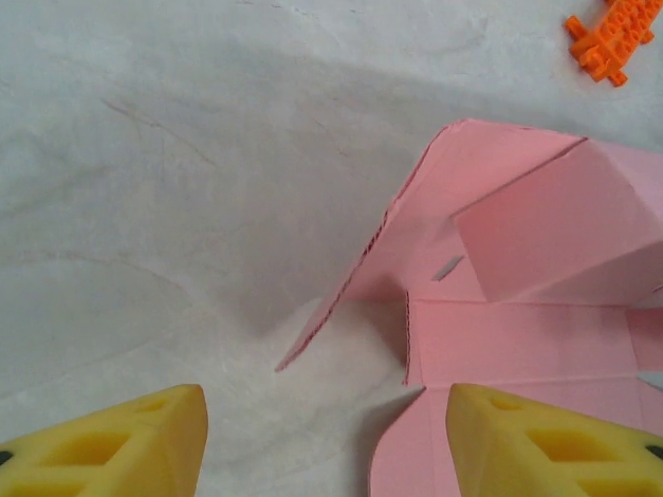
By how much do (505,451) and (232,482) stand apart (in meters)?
0.119

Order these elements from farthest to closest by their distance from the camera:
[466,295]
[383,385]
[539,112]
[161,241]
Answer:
[539,112], [466,295], [383,385], [161,241]

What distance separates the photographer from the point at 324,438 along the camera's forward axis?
6.56 inches

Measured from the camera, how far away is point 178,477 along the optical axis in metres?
0.077

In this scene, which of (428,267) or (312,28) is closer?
(428,267)

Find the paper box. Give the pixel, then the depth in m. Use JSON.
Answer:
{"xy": [540, 334], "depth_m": 0.221}

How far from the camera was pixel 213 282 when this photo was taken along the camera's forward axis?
0.165 metres

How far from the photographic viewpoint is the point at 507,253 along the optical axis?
5.11 inches

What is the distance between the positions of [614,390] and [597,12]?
27.3 cm

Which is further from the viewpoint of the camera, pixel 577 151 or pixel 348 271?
pixel 348 271

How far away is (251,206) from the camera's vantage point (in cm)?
17.8

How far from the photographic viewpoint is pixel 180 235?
16.4 cm

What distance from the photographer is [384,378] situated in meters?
0.182

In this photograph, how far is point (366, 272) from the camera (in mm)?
167

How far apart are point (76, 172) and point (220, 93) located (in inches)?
2.72

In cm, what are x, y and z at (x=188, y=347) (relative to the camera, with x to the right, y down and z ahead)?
(-5.4, 3.7, 15.6)

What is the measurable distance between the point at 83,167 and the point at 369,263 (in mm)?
116

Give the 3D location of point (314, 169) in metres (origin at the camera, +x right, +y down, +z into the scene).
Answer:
(-0.008, -0.037, 0.194)
